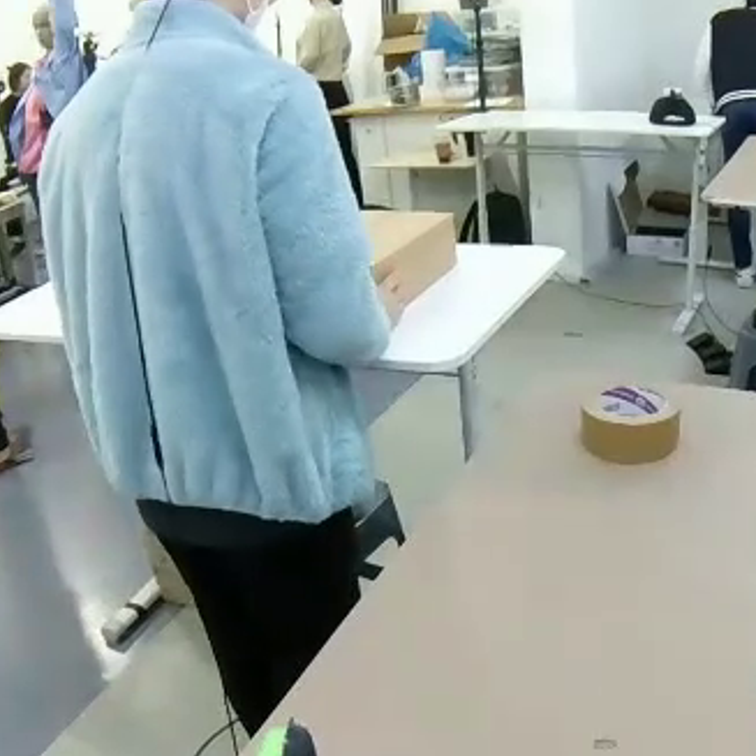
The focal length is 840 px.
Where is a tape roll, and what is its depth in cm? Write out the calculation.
Position in the image: (632, 421)
Edge pixels: (581, 425), (680, 425)
Span in the image = 680 − 581 = 99 px
Real span ≈ 10.6 cm
Distance from the camera = focal length × real span ÷ span in the image = 840 × 10.6 ÷ 99 = 89.9 cm
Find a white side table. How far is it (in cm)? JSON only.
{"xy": [479, 301], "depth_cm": 136.9}
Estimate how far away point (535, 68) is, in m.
3.670
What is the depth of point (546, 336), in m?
3.640
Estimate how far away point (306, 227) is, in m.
0.771
